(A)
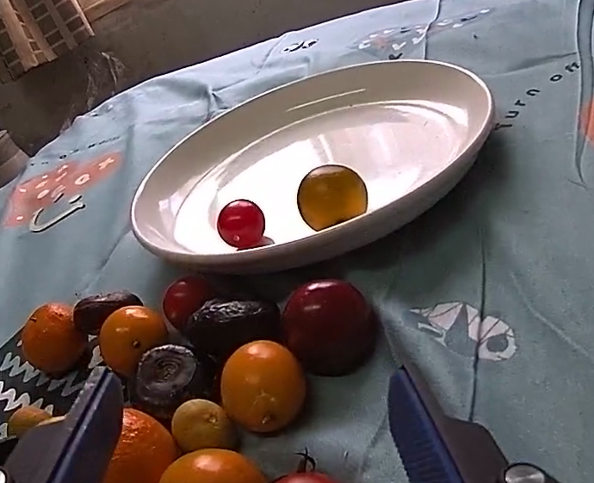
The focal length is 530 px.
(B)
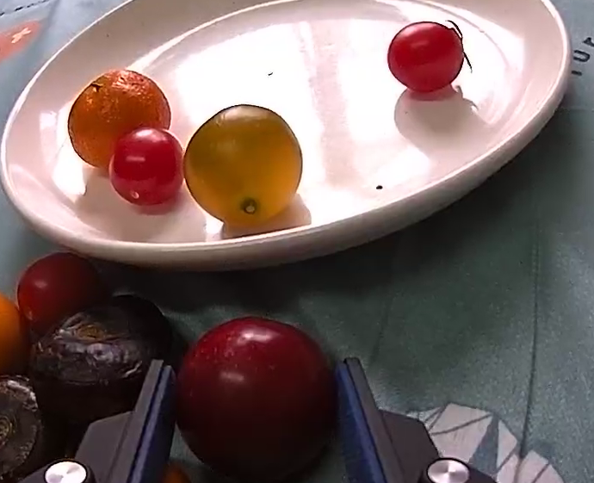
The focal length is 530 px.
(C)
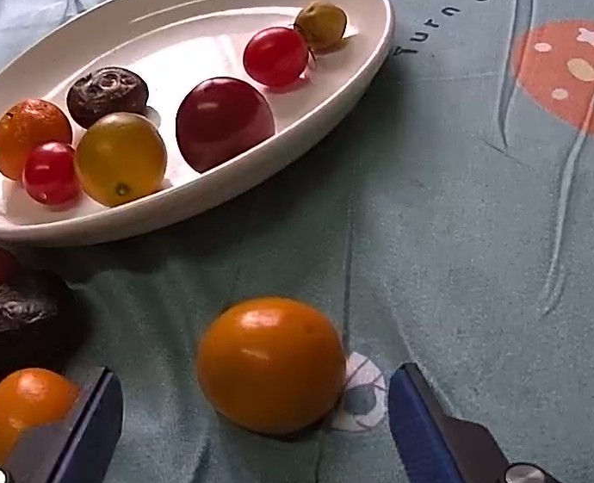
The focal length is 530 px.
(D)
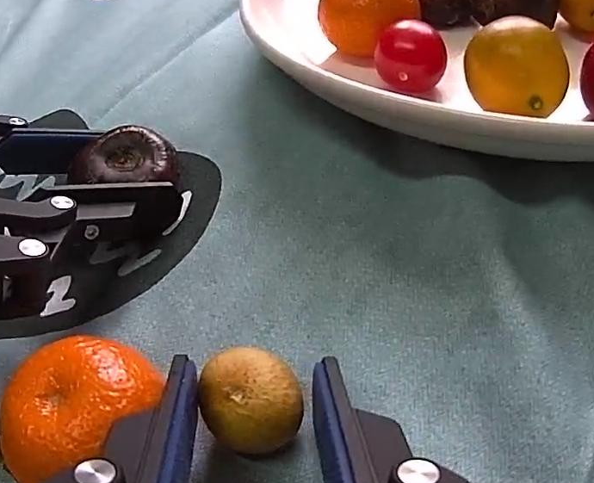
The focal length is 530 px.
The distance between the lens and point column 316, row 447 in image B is 115 mm.
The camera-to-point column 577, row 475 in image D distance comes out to 101 mm.
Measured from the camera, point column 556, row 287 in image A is 201 mm away.
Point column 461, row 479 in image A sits 80 mm from the camera.
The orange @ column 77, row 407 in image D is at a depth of 101 mm.
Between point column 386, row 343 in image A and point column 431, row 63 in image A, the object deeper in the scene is point column 431, row 63 in image A.
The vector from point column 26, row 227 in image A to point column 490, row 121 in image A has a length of 438 mm.
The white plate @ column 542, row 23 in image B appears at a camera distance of 195 mm.
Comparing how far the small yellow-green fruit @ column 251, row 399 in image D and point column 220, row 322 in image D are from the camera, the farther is point column 220, row 322 in image D.
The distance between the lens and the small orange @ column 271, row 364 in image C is 125 mm.
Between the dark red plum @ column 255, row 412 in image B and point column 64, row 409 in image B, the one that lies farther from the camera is point column 64, row 409 in image B.
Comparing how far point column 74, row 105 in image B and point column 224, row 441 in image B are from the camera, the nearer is point column 224, row 441 in image B.
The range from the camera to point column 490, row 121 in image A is 282 mm.
